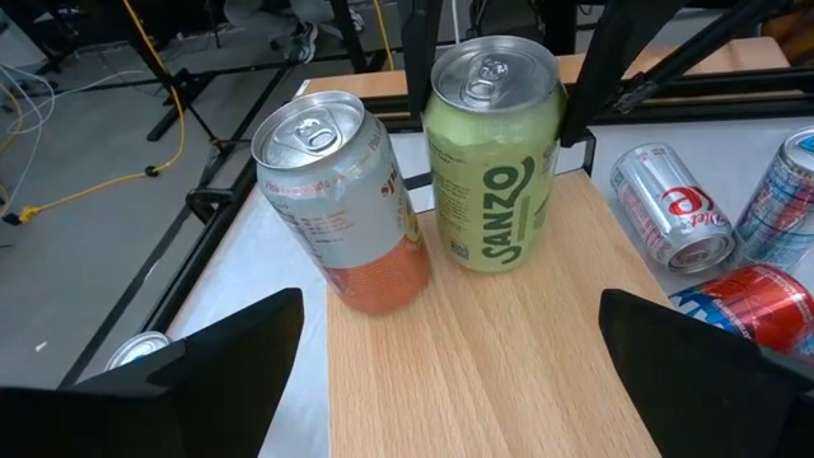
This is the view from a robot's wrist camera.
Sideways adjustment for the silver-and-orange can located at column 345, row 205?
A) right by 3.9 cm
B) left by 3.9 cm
B
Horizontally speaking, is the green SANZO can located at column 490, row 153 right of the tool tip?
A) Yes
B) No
A
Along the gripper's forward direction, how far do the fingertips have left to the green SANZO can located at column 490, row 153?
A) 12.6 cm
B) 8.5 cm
B
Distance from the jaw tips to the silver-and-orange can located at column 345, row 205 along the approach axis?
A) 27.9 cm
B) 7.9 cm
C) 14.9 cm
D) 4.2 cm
B
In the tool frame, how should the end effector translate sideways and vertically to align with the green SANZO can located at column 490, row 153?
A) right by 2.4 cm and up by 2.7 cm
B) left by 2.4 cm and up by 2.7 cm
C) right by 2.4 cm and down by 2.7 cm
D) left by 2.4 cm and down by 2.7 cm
A
